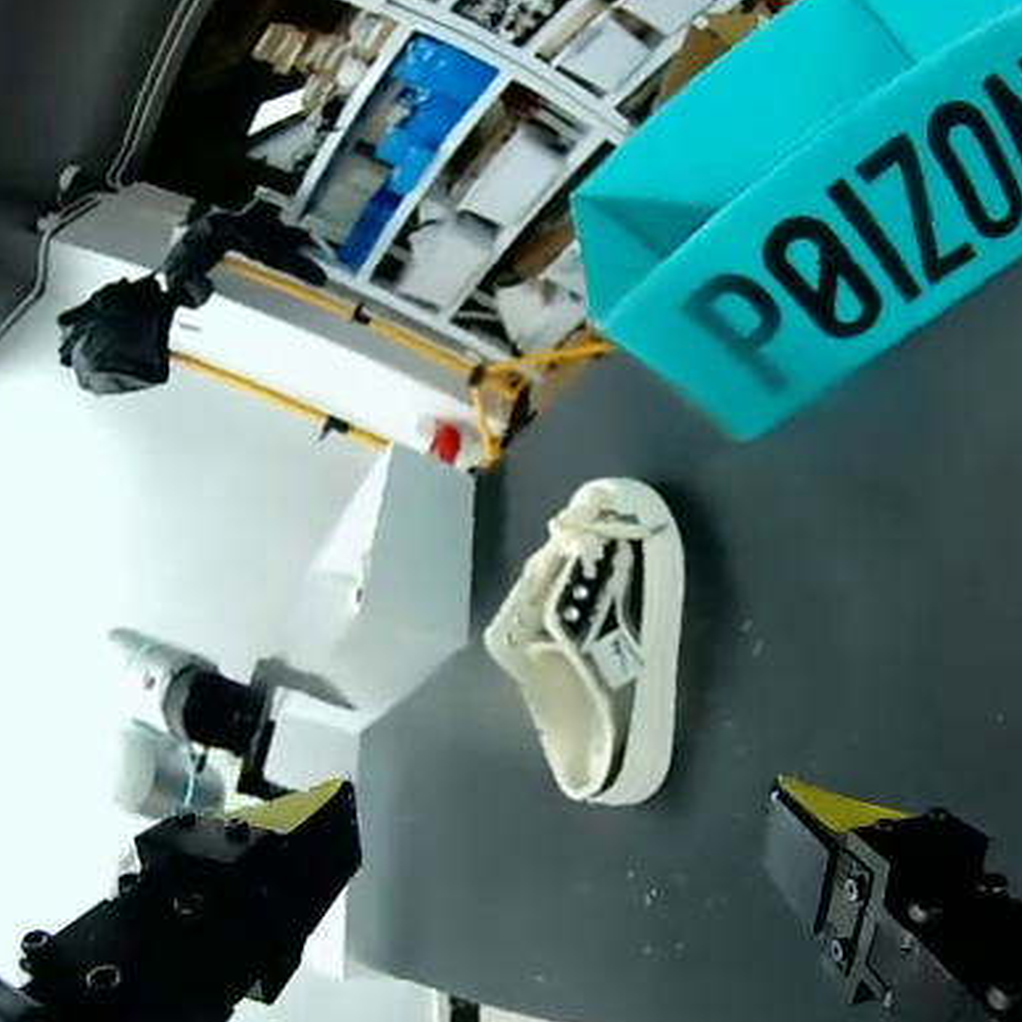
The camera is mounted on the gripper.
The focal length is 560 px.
Estimate the distance between the camera and the shoebox. Tell me briefly.
=> Maybe 0.216 meters.
Estimate the shoe's real width, not how big it looks in the image. Tell me briefly.
=> Something like 0.141 meters.
Find the distance between the shoe at (595, 643) and the shoebox at (854, 191). Tell me briefly.
=> Estimated: 0.324 meters.
Depth of the shoe from the viewer? Tell me briefly.
=> Somewhere near 0.362 meters.
